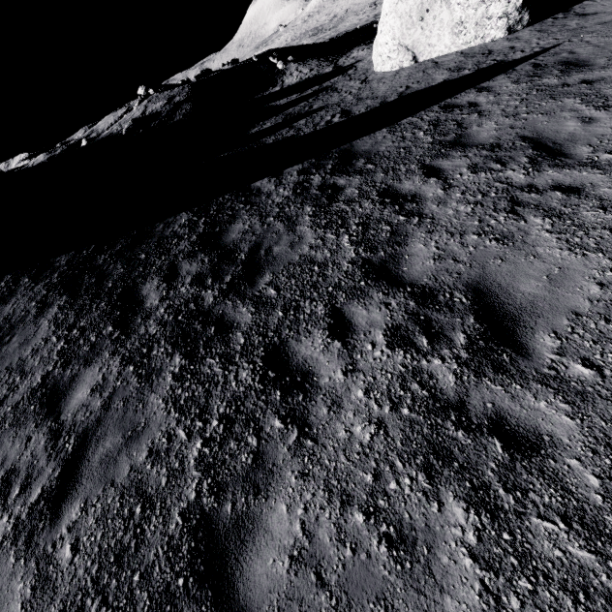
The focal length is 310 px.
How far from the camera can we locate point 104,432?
4.43 m

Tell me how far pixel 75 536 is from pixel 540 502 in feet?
15.8

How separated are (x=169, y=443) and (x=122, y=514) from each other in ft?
2.75

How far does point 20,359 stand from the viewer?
20.0ft

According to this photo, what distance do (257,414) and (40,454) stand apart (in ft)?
11.3

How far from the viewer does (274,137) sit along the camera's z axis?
11015 mm

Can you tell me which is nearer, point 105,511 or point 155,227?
point 105,511

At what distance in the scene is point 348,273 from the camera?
5.11m

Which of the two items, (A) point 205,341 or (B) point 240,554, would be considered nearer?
(B) point 240,554

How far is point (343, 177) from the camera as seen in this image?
23.9ft

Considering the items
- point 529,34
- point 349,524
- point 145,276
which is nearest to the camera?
point 349,524

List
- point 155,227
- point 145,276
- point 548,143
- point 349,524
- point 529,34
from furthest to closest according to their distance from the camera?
point 529,34, point 155,227, point 145,276, point 548,143, point 349,524

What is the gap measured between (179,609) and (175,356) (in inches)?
120

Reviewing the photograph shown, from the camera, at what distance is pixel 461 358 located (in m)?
3.56

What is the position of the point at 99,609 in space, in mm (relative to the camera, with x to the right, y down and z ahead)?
(-2023, 2967, 3044)

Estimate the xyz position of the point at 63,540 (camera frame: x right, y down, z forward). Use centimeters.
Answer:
(-280, 271, 360)

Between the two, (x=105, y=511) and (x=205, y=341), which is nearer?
(x=105, y=511)

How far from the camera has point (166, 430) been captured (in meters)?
4.15

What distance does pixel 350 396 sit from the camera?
371 centimetres

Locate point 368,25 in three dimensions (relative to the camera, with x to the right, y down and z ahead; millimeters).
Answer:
(5645, -25418, 27998)

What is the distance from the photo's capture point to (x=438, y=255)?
4.74 metres

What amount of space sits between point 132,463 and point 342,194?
20.0ft

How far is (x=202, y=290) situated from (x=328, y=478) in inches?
162
